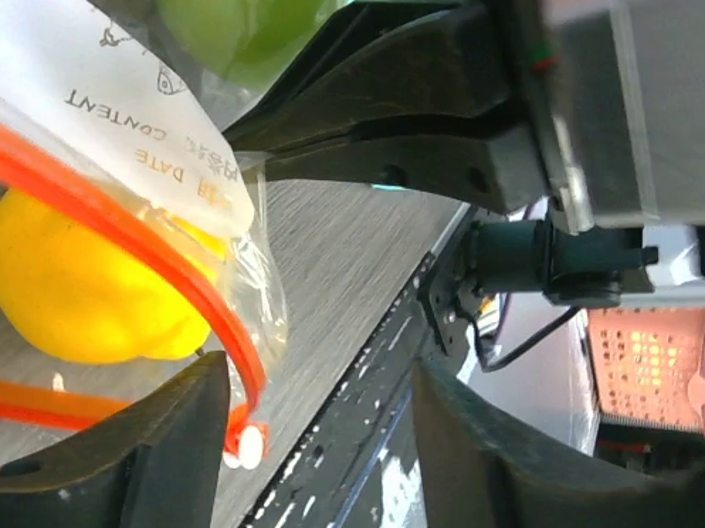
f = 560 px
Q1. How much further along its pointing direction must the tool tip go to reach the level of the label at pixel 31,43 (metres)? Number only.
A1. 0.037

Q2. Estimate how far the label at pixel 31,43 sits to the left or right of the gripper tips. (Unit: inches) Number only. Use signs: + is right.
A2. -2.4

